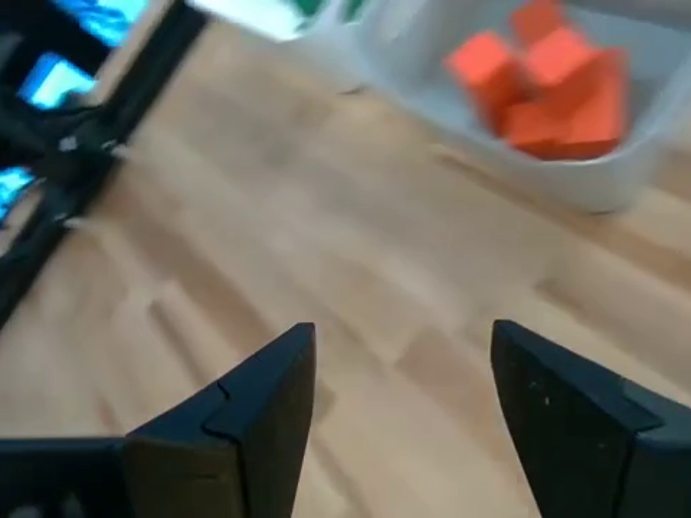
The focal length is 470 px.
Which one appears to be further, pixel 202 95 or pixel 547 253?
pixel 202 95

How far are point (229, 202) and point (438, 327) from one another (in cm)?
24.9

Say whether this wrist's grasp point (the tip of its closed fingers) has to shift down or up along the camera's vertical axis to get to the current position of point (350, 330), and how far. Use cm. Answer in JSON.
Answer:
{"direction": "down", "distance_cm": 3.3}

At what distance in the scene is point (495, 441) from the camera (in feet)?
0.868

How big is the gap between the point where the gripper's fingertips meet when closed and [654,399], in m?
0.052

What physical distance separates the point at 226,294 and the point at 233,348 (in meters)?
0.052

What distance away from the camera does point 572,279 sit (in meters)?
0.269

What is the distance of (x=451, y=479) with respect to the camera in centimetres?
27.1

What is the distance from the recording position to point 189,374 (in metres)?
0.412

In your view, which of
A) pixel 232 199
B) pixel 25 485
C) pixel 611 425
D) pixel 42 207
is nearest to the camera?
pixel 25 485

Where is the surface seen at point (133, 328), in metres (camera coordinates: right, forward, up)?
(-0.212, 0.474, -0.070)

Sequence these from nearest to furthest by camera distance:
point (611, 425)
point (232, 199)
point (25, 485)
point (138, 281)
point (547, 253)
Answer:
point (25, 485), point (611, 425), point (547, 253), point (232, 199), point (138, 281)

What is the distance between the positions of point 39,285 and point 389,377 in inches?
20.29

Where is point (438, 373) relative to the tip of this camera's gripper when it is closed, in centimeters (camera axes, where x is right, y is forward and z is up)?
(4.5, 18.7, -5.4)

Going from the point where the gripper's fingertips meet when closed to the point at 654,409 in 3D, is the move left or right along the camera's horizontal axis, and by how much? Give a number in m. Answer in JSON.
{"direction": "right", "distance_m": 0.028}

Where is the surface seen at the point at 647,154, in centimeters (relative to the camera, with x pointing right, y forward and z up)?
(15.0, 22.6, 5.2)

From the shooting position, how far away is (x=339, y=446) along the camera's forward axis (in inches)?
12.44

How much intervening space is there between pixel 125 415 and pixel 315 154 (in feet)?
0.979

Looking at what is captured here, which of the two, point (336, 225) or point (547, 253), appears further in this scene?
point (336, 225)

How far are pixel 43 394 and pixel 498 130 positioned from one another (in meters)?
0.542

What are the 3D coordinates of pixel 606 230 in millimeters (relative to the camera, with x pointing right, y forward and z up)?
(154, 268, 16)

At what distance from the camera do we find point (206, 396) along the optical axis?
7.1 centimetres

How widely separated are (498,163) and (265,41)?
0.213 m

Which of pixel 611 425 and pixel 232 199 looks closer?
pixel 611 425

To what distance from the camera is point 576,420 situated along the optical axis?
0.069m

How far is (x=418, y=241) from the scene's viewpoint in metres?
0.332

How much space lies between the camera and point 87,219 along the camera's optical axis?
1.947ft
